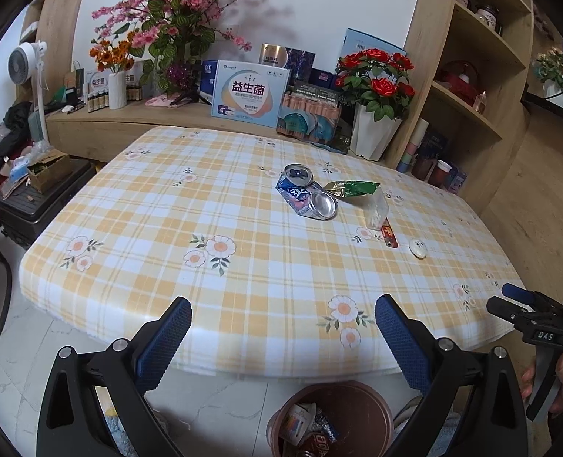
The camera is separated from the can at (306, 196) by 16 inches.
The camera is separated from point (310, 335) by 9 inches.
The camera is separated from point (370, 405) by 14 inches.
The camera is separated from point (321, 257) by 12 inches.
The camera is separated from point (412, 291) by 12 inches.
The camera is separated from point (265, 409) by 20 inches.
